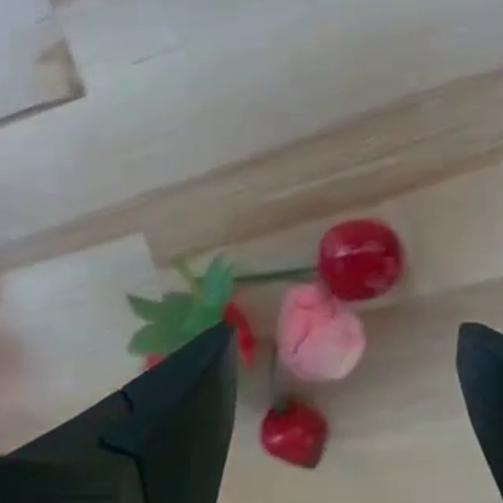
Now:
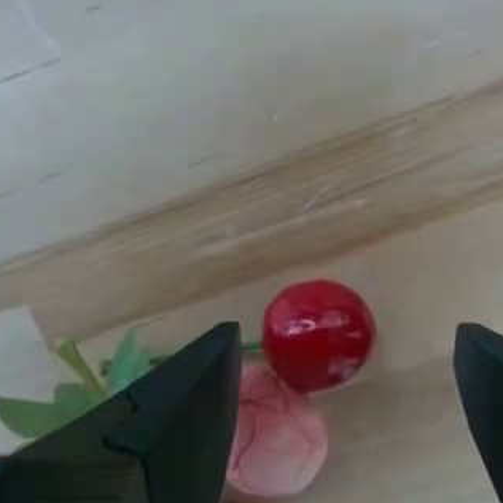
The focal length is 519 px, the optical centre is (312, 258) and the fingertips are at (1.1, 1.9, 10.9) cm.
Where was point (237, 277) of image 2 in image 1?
[301, 216]
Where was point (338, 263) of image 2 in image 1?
[382, 206]
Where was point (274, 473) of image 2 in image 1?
[323, 363]
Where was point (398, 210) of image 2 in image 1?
[427, 168]
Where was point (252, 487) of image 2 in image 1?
[305, 373]
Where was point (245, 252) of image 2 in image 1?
[306, 197]
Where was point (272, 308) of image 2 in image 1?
[325, 241]
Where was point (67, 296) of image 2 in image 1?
[172, 227]
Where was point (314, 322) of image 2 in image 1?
[357, 253]
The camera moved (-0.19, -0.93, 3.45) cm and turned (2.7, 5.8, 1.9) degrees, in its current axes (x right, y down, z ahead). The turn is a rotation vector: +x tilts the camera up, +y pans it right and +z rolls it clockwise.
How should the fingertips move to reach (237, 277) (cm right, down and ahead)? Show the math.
In image 1: (301, 216)
Lens distortion: small
Corrected for the turn = (301, 216) rotated by (-2.7, -5.8, -1.9) degrees = (247, 242)
Shift in y = 242 - 277 = -35 px
Pixels from centre = 242 - 258 = -16 px
Depth = (focal length * move down - pixels from centre * move ahead) / shift = (519 * (-0.93) - (-16) * 3.45) / (-35) = (-482.67 - (-55.2)) / (-35) = -427.47 / (-35) = 12.2 cm
Right of the camera = (x - centre x) * depth / focal length = (237 - 312) * 12.2 / 519 = -1.8 cm
Down from the camera = (y - centre y) * depth / focal length = (277 - 258) * 12.2 / 519 = 0.4 cm
From the fingertips = (right, down, depth) - fingertips = (-1.8, 0.4, 12.2) - (1.1, 1.9, 10.9) = (-2.9, -1.5, 1.3) cm
Between the fingers? no
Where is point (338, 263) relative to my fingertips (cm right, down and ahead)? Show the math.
In image 1: (382, 206)
Lens distortion: small
Corrected for the turn = (382, 206) rotated by (-2.7, -5.8, -1.9) degrees = (328, 230)
Shift in y = 230 - 263 = -33 px
Pixels from centre = 230 - 258 = -28 px
Depth = (focal length * move down - pixels from centre * move ahead) / shift = (519 * (-0.93) - (-28) * 3.45) / (-33) = (-482.67 - (-96.6)) / (-33) = -386.07 / (-33) = 11.7 cm
Right of the camera = (x - centre x) * depth / focal length = (338 - 312) * 11.7 / 519 = 0.6 cm
Down from the camera = (y - centre y) * depth / focal length = (263 - 258) * 11.7 / 519 = 0.1 cm
From the fingertips = (right, down, depth) - fingertips = (0.6, 0.1, 11.7) - (1.1, 1.9, 10.9) = (-0.5, -1.8, 0.8) cm
Between the fingers? maybe
